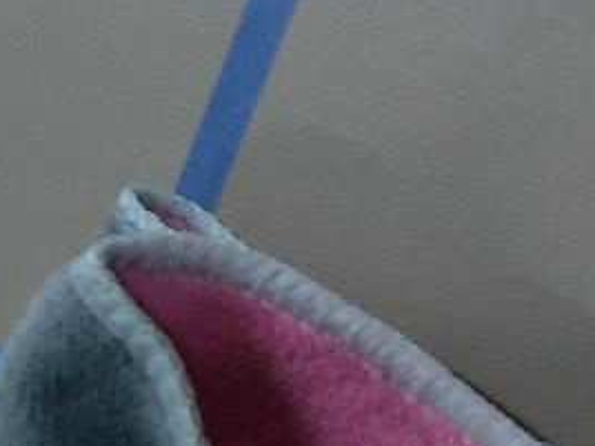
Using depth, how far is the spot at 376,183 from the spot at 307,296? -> The distance is about 1 in.
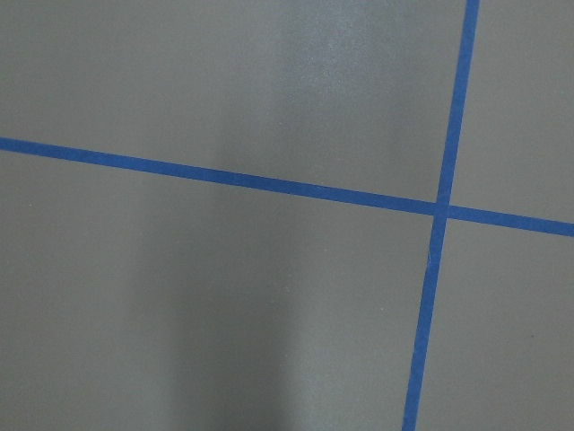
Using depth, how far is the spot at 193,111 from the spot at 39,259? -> The distance is about 7 in.
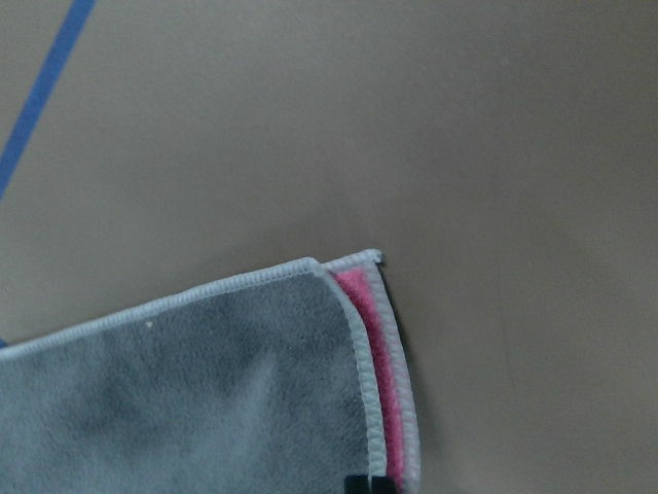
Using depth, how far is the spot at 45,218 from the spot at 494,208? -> The distance is about 8 in.
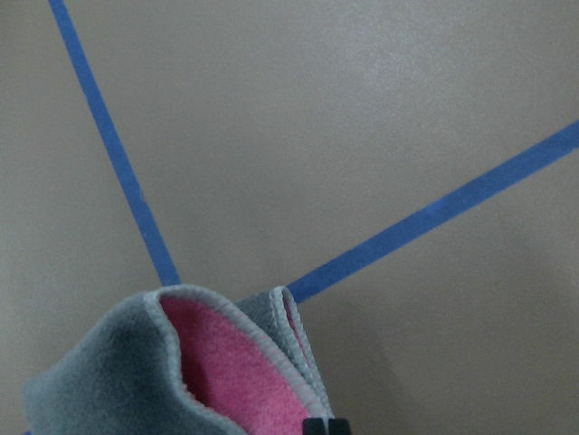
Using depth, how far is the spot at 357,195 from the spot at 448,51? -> The distance is about 3 in.
